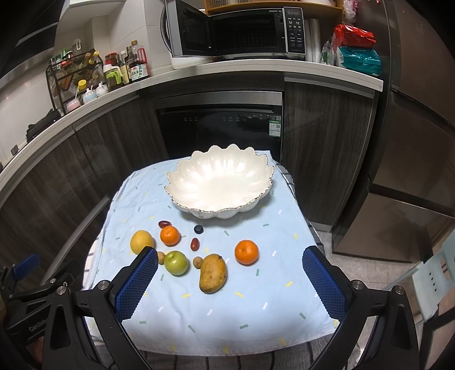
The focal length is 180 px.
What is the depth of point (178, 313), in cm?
25.5
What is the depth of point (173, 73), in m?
0.54
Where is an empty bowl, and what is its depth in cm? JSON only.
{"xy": [219, 182], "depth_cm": 51.6}
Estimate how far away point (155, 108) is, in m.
0.71
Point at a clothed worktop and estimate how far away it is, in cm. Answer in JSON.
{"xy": [256, 307], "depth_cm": 25.6}
